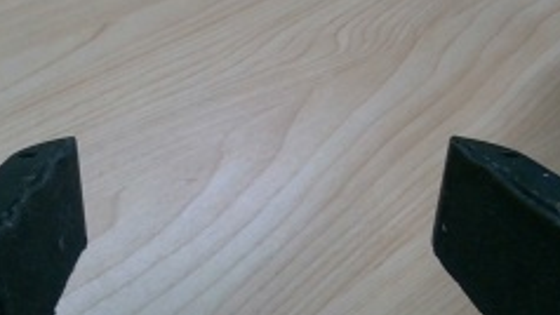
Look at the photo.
measured depth of the spot at (227, 88) = 248 mm.
viewer distance to the spot at (537, 283) = 78 mm.
less depth (the spot at (125, 205) vs the spot at (231, 118)) = The spot at (125, 205).
depth of the spot at (83, 27) = 259 mm.
deeper of the spot at (523, 123) and the spot at (551, 8) = The spot at (551, 8).
real distance the spot at (537, 283) to the spot at (125, 205) = 155 mm.
